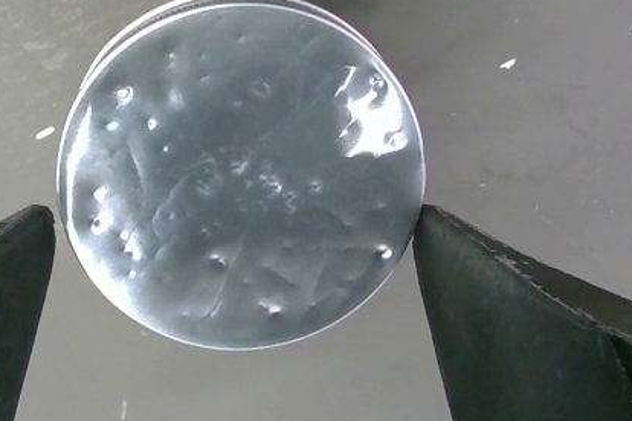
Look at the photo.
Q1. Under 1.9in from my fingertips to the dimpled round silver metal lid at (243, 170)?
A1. Yes

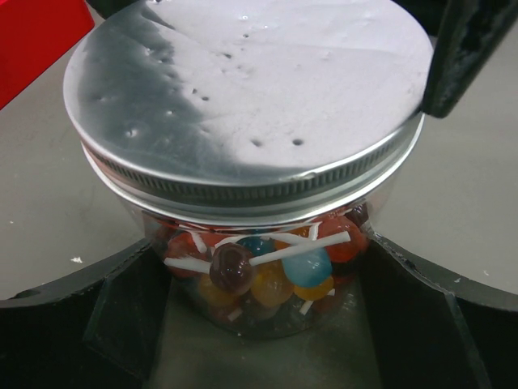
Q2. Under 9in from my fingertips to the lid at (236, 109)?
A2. Yes

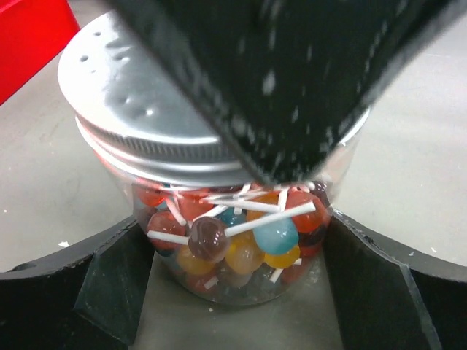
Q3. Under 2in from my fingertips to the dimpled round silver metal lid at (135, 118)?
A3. No

